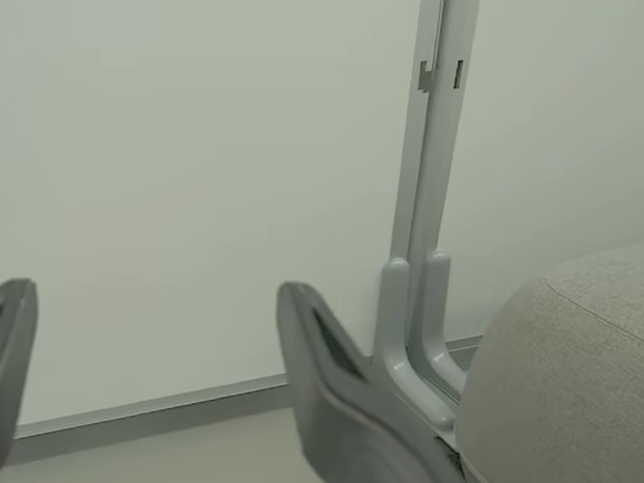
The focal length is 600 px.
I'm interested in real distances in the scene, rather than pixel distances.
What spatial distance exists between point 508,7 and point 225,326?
0.519 m

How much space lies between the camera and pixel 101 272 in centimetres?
67.5

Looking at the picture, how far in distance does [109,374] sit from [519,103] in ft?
2.086

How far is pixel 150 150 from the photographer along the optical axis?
656mm

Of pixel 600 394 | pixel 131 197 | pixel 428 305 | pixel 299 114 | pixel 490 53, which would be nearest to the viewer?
pixel 600 394

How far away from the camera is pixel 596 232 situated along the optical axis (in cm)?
105.5

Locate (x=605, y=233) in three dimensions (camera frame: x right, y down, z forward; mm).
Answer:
(416, -10, 1066)

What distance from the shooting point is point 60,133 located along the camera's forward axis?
0.597 meters

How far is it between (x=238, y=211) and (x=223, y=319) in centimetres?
14.8

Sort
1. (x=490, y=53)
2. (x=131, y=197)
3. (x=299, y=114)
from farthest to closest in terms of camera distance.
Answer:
(x=490, y=53)
(x=299, y=114)
(x=131, y=197)

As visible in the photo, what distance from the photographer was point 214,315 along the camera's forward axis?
775 millimetres

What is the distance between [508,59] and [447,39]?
0.315ft

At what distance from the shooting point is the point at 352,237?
0.839m

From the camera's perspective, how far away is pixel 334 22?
2.347ft

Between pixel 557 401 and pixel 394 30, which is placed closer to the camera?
pixel 557 401

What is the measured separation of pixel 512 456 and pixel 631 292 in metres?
0.183

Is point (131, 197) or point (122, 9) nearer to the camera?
point (122, 9)

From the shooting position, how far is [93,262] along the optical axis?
2.188ft

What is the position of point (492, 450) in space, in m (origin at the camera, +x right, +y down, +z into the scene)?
(0.165, 0.209, 0.660)

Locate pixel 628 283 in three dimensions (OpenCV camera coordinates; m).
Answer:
(0.258, 0.038, 0.614)

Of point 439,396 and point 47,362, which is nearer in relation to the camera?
point 47,362

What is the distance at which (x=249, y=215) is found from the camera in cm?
74.9

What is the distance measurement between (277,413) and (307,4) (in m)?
0.553
